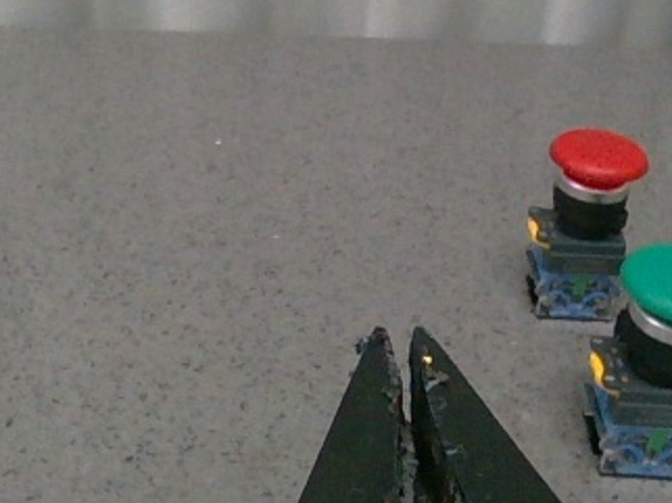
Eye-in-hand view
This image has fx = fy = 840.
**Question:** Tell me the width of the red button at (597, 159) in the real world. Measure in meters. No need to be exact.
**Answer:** 0.04 meters

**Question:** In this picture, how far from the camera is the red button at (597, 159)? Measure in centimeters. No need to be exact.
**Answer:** 33 centimeters

